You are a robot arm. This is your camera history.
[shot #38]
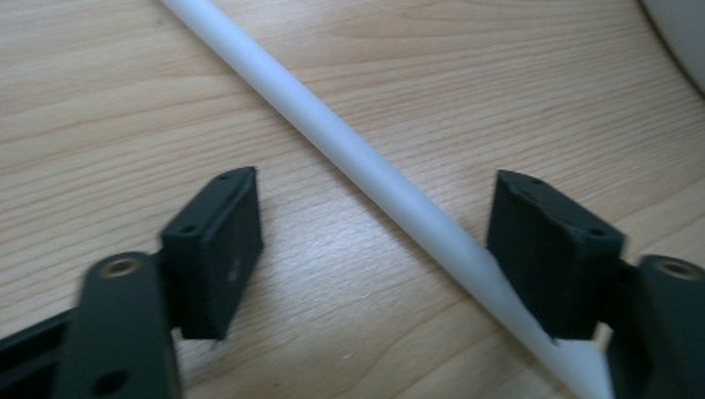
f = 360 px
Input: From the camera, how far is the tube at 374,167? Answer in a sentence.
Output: It's about 10.6 cm away.
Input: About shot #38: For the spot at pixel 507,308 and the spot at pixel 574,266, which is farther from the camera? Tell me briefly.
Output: The spot at pixel 507,308, by depth.
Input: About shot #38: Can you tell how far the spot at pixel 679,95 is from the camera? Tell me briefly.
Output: Maybe 13.9 cm.
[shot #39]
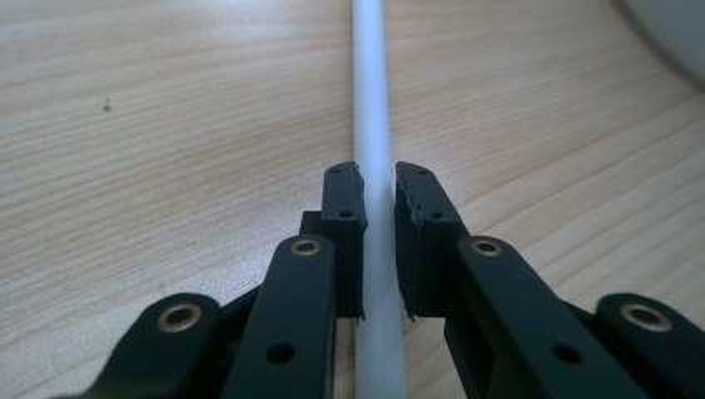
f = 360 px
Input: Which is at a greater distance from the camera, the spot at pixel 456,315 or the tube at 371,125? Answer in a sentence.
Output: The tube at 371,125 is the more distant one.
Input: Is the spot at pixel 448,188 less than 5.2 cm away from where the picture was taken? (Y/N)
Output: N
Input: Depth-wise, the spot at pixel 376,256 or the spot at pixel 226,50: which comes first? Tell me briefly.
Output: Looks like the spot at pixel 376,256.
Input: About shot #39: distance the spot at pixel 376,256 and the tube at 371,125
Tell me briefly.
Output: 4.4 cm or so.
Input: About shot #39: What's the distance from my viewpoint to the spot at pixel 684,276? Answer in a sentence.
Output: I'd estimate 12.3 cm.
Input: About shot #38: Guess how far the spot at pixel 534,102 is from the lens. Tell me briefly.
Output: Close to 13.2 cm.
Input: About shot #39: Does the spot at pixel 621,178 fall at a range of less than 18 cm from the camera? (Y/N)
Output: Y
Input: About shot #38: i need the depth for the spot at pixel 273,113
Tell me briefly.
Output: Close to 12.2 cm.
